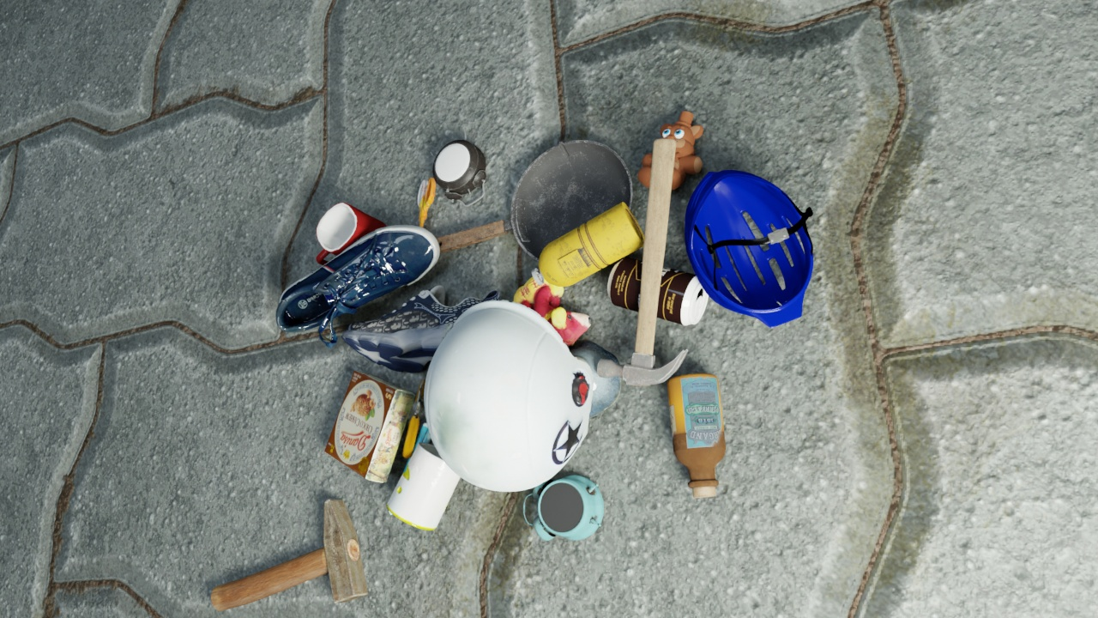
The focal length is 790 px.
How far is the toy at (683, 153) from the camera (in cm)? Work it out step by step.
Opposite edges: (688, 110), (644, 187)
Physical size ≈ 12.8 cm
Apparent size = √((688 - 644)² + (187 - 110)²) = 89 px
Depth = focal length × physical size / apparent size = 790 × 12.8 / 89 = 113.6 cm
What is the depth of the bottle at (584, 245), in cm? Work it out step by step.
Opposite edges: (541, 275), (636, 220)
Physical size ≈ 15.7 cm
Apparent size = √((636 - 541)² + (275 - 220)²) = 110 px
Depth = focal length × physical size / apparent size = 790 × 15.7 / 110 = 112.8 cm
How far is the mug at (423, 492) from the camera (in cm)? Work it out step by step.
Opposite edges: (433, 445), (397, 518)
Physical size ≈ 12.2 cm
Apparent size = √((433 - 397)² + (518 - 445)²) = 81 px
Depth = focal length × physical size / apparent size = 790 × 12.2 / 81 = 119.0 cm
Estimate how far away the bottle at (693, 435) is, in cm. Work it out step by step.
Opposite edges: (692, 373), (705, 497)
Physical size ≈ 16.3 cm
Apparent size = √((705 - 692)² + (497 - 373)²) = 125 px
Depth = focal length × physical size / apparent size = 790 × 16.3 / 125 = 103.0 cm
